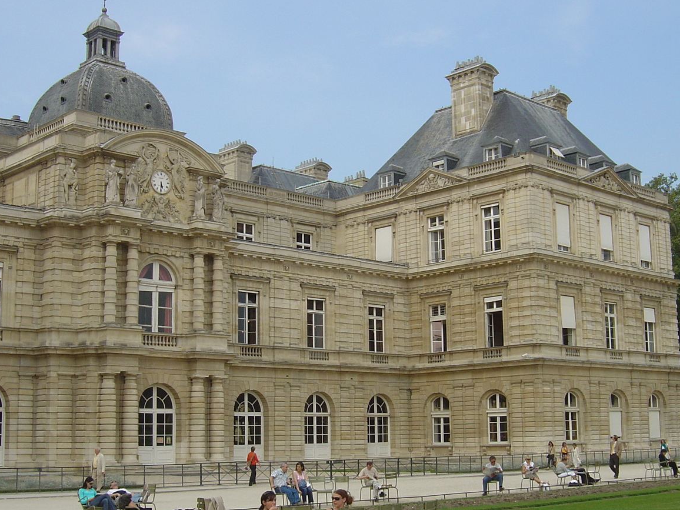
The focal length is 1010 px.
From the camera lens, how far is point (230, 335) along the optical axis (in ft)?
133

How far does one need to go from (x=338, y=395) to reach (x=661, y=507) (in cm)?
2421

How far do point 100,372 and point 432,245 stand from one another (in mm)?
18336

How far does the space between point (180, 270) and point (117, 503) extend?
18.5 m

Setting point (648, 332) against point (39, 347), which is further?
point (648, 332)

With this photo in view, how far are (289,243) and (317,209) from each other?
2.71m

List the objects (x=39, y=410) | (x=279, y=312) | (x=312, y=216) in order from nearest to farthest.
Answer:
1. (x=39, y=410)
2. (x=279, y=312)
3. (x=312, y=216)

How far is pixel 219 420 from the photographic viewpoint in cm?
3731

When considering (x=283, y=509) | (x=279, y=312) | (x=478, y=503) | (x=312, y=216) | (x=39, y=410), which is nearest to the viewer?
(x=283, y=509)

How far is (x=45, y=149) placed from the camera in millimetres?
37339

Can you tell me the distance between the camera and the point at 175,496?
2636 cm

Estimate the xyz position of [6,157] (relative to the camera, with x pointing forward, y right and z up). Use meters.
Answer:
(39.78, -13.11, 3.81)

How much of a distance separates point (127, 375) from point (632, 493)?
17.8 m

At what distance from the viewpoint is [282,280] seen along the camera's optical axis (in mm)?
43021

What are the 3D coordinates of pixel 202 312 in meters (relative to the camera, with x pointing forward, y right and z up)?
(37.54, -5.11, -2.12)

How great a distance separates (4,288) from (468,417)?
20.4 metres

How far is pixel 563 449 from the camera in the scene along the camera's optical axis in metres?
36.9

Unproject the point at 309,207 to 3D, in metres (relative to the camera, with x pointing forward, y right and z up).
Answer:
(50.33, -1.54, 2.37)

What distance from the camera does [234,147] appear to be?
53.3 m

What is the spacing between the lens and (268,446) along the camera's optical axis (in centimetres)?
4096

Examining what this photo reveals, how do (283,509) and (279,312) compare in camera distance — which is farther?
(279,312)

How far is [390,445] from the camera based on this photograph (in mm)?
45973

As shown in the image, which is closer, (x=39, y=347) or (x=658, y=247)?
(x=39, y=347)
